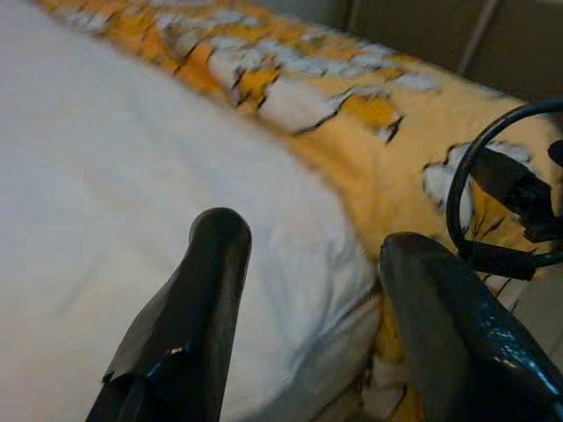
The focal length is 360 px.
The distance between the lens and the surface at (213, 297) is 0.069 m.
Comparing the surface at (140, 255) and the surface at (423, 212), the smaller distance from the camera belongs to the surface at (140, 255).
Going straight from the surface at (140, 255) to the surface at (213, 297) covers 0.257 m.
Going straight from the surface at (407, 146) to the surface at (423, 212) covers 0.131 m.
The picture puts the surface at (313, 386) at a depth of 0.411 m.
